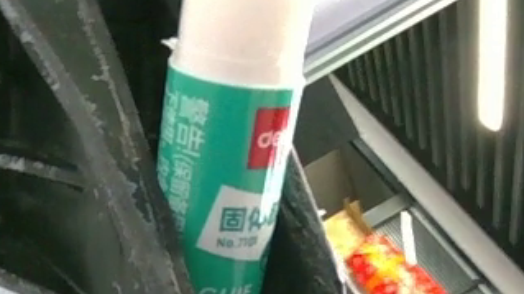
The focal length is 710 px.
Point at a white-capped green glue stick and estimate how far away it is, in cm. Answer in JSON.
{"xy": [245, 13], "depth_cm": 9.2}
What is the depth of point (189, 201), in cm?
10.2
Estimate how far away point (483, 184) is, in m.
4.177
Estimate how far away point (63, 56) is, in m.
0.115
